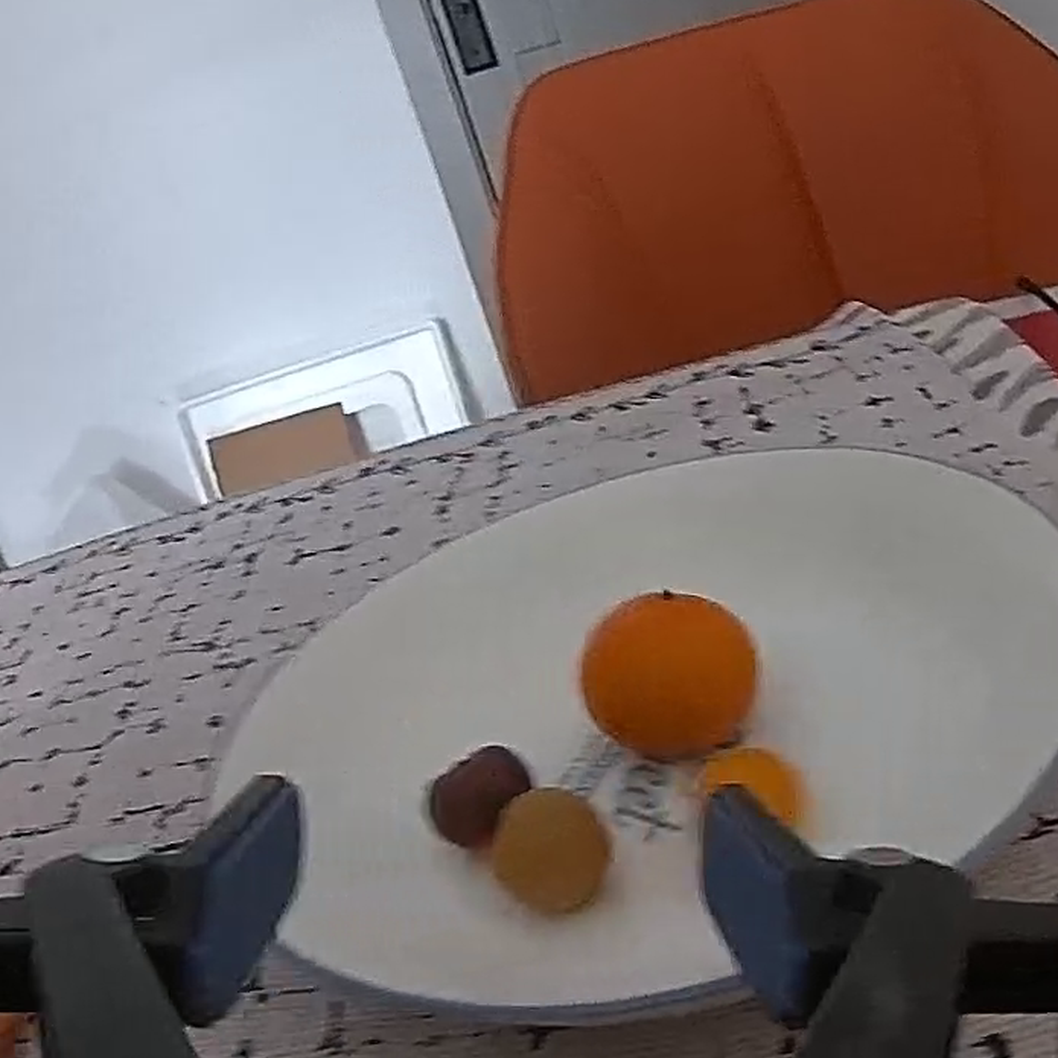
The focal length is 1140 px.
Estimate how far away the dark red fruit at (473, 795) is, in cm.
26.7
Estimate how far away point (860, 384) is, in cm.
43.9
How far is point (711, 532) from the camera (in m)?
0.322
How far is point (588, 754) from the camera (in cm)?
28.1
